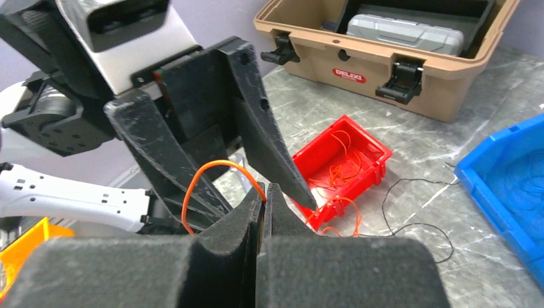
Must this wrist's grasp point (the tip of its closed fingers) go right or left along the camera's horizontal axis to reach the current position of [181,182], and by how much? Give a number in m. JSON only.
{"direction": "left", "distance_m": 0.049}

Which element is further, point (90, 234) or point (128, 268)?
point (90, 234)

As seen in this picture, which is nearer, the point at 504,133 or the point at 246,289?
the point at 246,289

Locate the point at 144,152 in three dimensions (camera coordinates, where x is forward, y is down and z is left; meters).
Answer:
(0.149, 0.000, 0.071)

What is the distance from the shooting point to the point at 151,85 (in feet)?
0.53

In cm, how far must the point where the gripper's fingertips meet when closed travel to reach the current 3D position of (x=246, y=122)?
6.1

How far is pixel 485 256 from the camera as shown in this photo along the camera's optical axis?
0.41 metres

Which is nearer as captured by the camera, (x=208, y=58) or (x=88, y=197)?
(x=208, y=58)

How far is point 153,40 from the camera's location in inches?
6.34

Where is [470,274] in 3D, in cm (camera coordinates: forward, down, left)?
(40.4, 17.8, -28.4)

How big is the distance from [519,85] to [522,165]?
170 millimetres

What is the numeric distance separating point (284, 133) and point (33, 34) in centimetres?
51.1

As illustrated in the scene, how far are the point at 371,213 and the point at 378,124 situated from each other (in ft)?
0.62

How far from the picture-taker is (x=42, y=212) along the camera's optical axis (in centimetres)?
39.3

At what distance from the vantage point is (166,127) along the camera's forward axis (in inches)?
6.10

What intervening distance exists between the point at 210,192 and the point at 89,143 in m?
0.16

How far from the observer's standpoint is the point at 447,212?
0.45 metres

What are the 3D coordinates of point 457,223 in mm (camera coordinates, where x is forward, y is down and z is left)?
(441, 113, -288)

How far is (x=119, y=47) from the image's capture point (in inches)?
6.02

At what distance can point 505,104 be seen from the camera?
50.7 cm

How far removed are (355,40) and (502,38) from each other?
1.115 ft

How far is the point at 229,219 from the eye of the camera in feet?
0.30

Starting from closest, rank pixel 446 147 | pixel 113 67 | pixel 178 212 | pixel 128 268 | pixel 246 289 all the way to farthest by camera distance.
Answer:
pixel 128 268
pixel 246 289
pixel 113 67
pixel 178 212
pixel 446 147

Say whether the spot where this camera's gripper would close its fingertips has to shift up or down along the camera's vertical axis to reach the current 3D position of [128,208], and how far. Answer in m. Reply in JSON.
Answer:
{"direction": "down", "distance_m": 0.072}

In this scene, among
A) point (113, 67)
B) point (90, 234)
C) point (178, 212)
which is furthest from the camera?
point (90, 234)

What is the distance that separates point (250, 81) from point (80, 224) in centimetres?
78.3

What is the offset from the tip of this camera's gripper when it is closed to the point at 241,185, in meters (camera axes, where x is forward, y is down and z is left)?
(0.470, 0.053, 0.073)
